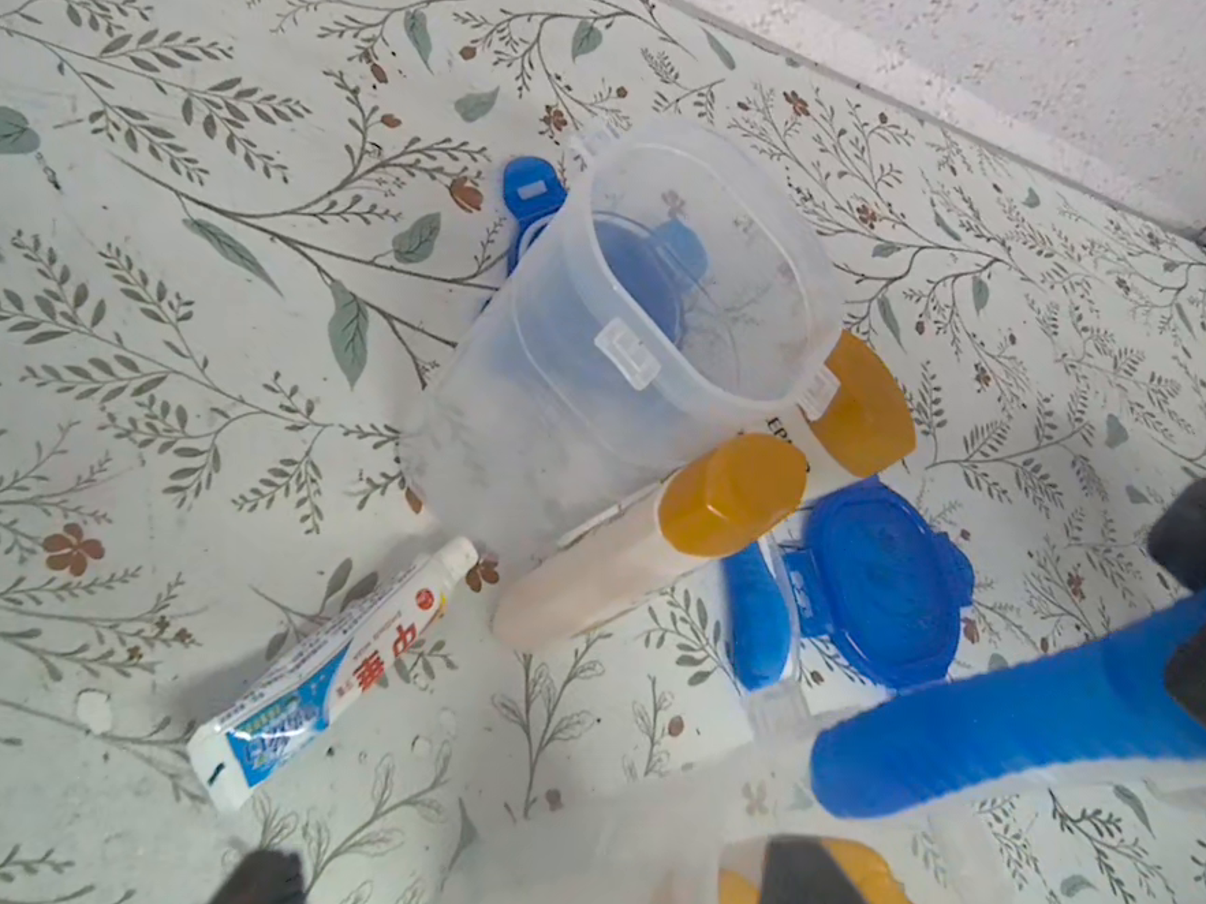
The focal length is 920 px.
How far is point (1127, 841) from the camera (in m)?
0.41
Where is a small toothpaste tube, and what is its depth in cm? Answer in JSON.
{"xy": [332, 683], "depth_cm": 26.5}
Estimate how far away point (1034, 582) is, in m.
0.45
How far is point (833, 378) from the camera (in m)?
0.24
